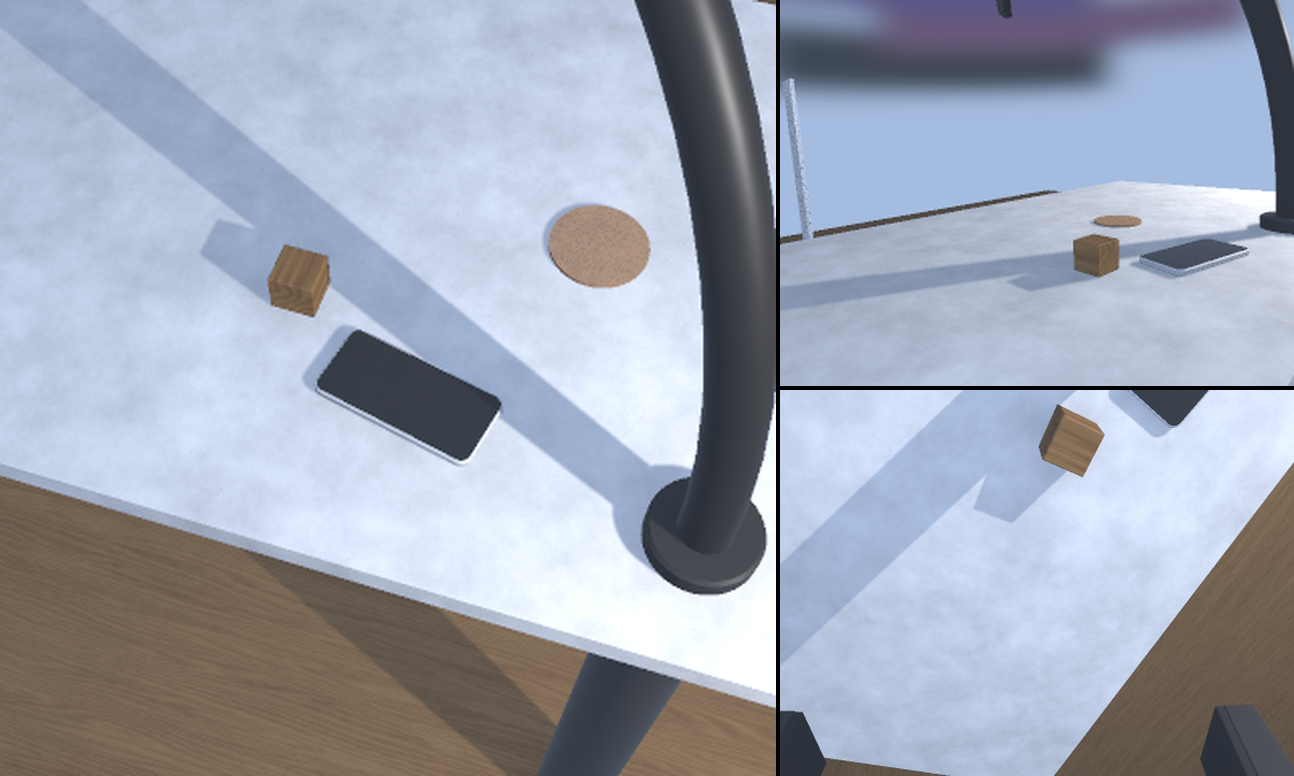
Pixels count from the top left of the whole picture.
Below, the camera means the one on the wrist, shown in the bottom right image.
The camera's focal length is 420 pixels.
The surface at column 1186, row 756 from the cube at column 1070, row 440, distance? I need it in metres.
Looks like 2.215 metres.
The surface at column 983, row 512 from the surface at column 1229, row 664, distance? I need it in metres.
Looks like 1.674 metres.
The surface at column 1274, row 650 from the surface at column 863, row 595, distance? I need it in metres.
Looks like 1.785 metres.
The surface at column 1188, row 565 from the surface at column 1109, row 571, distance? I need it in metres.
Looks like 0.092 metres.
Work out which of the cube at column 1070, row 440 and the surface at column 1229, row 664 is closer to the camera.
It looks like the cube at column 1070, row 440 is nearer.
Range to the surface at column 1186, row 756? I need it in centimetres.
About 216.1 centimetres.
